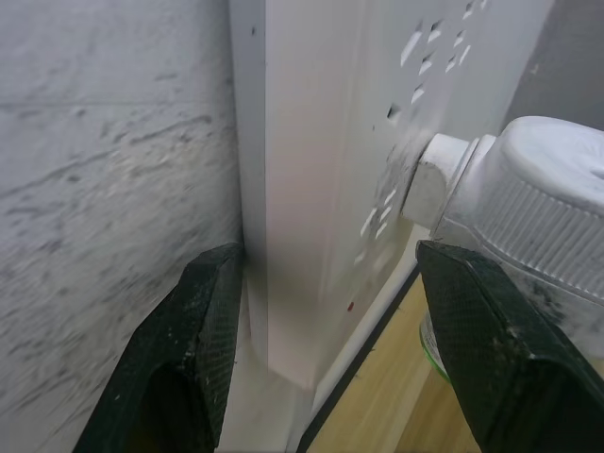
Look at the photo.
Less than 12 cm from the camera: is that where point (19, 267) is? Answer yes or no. yes
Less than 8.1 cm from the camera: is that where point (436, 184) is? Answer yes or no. no
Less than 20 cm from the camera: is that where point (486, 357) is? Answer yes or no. yes
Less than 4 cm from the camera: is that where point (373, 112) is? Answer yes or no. no
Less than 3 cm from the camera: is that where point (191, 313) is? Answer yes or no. no
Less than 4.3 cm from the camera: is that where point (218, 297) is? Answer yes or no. no
